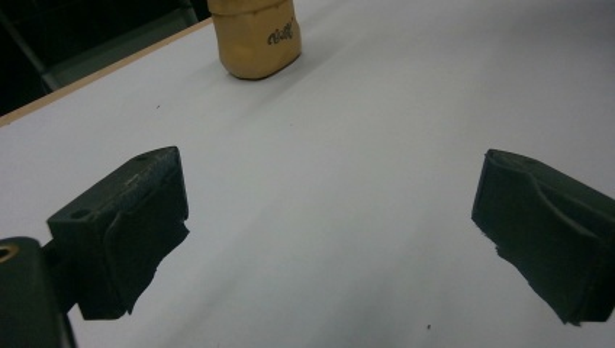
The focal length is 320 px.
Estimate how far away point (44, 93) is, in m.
1.33
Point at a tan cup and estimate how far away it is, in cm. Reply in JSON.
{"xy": [254, 23], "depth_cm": 27.1}
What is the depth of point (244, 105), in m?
0.28
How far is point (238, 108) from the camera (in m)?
0.27
